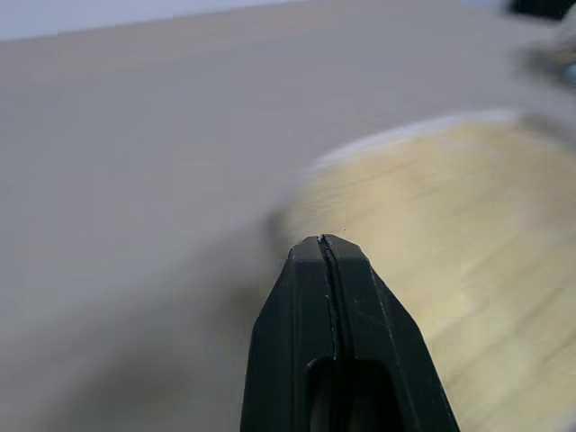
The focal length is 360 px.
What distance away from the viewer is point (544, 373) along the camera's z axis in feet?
0.39

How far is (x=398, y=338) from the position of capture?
0.201 ft

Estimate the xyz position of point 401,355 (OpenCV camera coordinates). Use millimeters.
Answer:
(19, 23, 59)

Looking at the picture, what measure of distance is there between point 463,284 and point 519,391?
0.144 feet

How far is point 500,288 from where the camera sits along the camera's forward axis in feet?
0.48

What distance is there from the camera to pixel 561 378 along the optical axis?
0.390 feet

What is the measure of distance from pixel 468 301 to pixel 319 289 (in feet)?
0.33

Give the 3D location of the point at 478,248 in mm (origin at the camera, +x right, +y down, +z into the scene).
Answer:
(87, 14, 161)

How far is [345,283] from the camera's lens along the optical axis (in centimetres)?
6.9

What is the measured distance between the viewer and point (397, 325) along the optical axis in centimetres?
6.4

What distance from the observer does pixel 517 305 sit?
14.2cm

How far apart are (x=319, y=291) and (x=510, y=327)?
0.11 metres

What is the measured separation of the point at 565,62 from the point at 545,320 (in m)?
0.35

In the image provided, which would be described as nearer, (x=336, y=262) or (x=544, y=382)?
(x=336, y=262)

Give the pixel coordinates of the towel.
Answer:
(469, 226)

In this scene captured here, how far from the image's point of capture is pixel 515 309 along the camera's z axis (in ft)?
0.46

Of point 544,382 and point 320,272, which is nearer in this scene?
point 320,272
